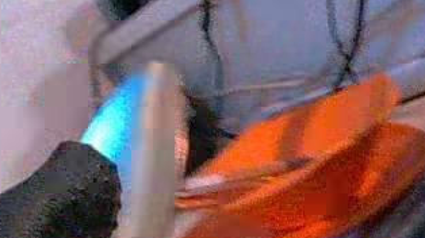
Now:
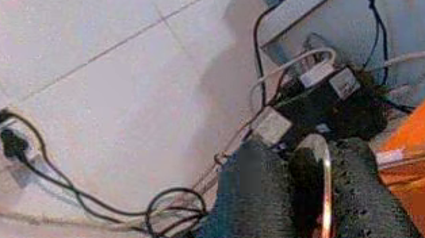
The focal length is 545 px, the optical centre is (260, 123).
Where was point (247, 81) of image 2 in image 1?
[80, 102]
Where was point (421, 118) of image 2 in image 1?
[245, 146]
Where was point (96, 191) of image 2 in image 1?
out of view
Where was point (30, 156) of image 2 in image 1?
out of view
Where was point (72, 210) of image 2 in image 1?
out of view
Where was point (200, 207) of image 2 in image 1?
hidden
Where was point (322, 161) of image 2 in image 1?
moved
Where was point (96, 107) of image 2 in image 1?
out of view
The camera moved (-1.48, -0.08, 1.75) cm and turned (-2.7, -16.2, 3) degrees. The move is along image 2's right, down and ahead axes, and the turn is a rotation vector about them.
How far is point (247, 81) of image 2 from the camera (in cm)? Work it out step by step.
In image 1: (80, 102)
Lens distortion: small
Corrected for the turn = (80, 102) rotated by (2.7, 16.2, -3) degrees = (239, 83)
Parallax in x = 239 − 247 = -8 px, too small to triangulate
Depth ≈ 92.8 cm
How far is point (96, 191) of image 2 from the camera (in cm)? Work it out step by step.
In image 1: out of view, so can't triangulate
Depth ≈ 79.7 cm
